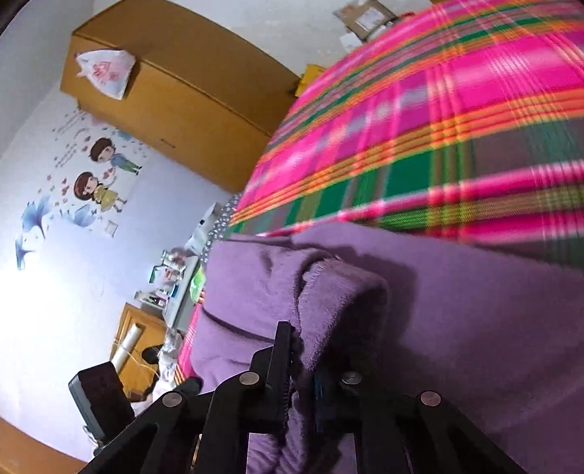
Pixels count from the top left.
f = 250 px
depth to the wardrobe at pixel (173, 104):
105.6 cm
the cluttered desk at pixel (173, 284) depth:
135.8 cm
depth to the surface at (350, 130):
25.2 cm
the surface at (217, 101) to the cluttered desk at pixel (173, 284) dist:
103.1 cm
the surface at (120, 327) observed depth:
127.1 cm
